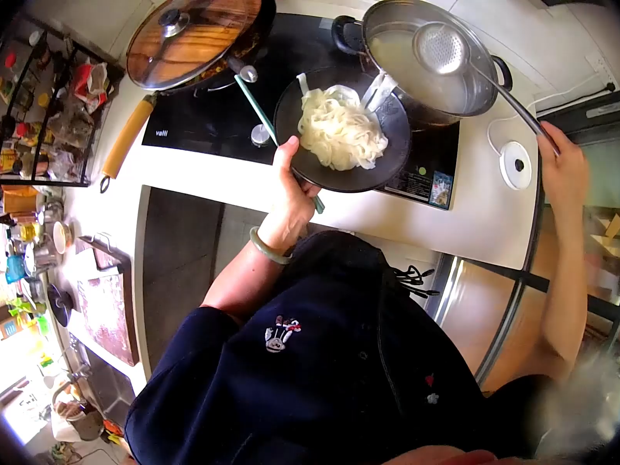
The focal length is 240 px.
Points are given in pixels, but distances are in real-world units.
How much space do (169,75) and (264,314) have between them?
42.2 centimetres

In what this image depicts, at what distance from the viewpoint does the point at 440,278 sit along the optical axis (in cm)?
127.4

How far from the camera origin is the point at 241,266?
0.319 metres

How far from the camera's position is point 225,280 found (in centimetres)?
32.4

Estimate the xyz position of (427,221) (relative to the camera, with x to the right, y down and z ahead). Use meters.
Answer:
(0.271, -0.024, 0.506)

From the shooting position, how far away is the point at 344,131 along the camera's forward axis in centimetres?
31.0

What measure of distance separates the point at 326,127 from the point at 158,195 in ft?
1.858

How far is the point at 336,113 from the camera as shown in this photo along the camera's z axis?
311 millimetres

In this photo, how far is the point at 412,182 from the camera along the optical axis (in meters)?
0.488

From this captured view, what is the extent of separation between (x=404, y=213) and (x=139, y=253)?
0.716 meters

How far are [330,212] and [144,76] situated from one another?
1.622 ft

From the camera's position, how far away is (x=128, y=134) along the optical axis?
0.278 meters

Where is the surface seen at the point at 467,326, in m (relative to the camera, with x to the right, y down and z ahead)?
(1.006, 0.616, 1.212)

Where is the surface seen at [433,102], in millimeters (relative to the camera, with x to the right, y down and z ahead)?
(251, -263, 385)

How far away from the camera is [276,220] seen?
30.2 centimetres

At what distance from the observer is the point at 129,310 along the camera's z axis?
53.6 centimetres
